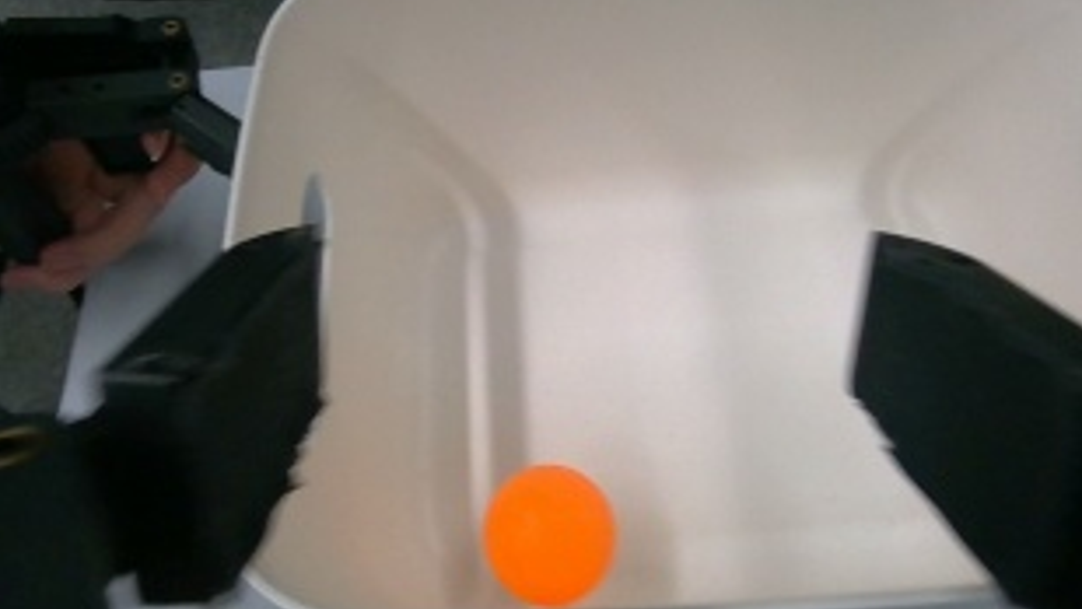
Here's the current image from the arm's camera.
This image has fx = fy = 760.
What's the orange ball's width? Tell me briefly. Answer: Looks like 0.042 m.
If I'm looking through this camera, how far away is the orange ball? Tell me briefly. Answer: It's roughly 0.252 m from the lens.
